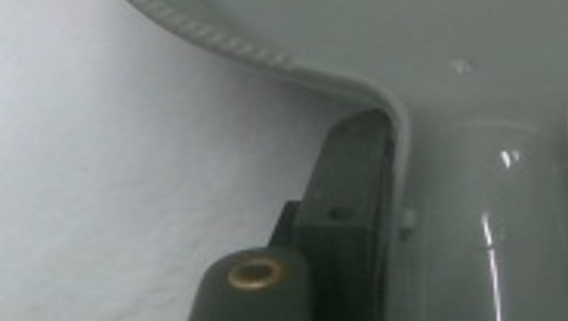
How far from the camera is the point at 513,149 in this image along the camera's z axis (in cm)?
10.2

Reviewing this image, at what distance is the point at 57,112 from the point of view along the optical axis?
0.173 metres

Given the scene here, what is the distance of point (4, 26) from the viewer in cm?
18.8

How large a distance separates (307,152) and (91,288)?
0.173 ft

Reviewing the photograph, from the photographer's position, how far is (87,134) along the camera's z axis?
0.168m

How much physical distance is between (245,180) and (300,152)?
0.014 metres

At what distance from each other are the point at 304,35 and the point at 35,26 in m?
0.077

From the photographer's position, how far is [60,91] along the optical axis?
176 millimetres

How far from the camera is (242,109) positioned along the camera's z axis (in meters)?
0.166

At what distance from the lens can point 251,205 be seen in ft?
0.503

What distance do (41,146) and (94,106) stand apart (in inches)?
0.57

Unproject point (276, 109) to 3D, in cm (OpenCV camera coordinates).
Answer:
(-0.1, -1.2, 16.5)

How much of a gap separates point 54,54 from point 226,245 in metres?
0.071

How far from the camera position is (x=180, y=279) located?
0.484 ft

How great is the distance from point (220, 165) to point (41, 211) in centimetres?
3.9

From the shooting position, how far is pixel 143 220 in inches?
6.12

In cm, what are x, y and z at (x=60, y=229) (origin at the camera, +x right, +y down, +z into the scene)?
(-4.7, 1.5, 15.8)

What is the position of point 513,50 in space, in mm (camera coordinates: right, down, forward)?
(52, -25, 144)
